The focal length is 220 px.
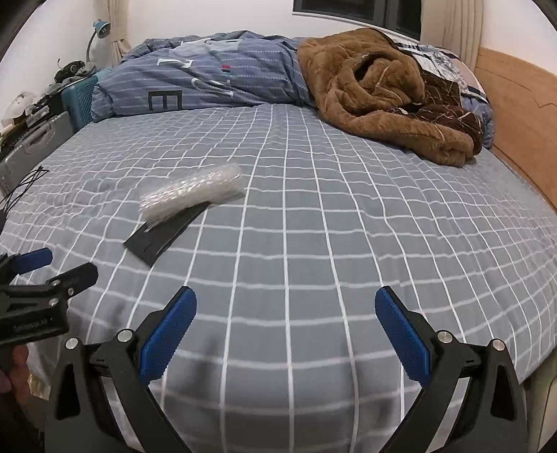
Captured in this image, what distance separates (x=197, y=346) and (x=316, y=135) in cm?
50.8

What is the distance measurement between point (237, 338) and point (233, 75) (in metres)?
0.792

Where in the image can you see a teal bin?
(78, 97)

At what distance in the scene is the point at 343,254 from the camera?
23.4 cm

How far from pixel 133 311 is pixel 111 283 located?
5.3cm

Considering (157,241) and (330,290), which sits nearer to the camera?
(330,290)

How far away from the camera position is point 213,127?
0.543 metres

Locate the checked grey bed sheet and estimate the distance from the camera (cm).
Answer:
(336, 209), 28.8 cm

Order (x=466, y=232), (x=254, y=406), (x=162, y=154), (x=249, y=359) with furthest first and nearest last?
(x=162, y=154) → (x=466, y=232) → (x=249, y=359) → (x=254, y=406)

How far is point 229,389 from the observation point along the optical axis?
0.417 feet

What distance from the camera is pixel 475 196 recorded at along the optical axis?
1.113 feet

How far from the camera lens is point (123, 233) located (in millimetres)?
243

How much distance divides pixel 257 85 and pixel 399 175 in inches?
22.87

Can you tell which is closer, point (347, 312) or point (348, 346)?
point (348, 346)

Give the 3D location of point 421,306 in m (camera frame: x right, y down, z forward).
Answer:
(0.150, 0.085, 0.188)

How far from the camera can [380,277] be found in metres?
0.211

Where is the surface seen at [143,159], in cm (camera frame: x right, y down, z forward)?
(-28.0, -13.9, 38.6)

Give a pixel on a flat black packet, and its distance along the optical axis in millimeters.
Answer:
(162, 234), 240 millimeters

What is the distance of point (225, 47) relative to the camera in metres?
0.635

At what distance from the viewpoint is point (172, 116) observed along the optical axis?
636 millimetres
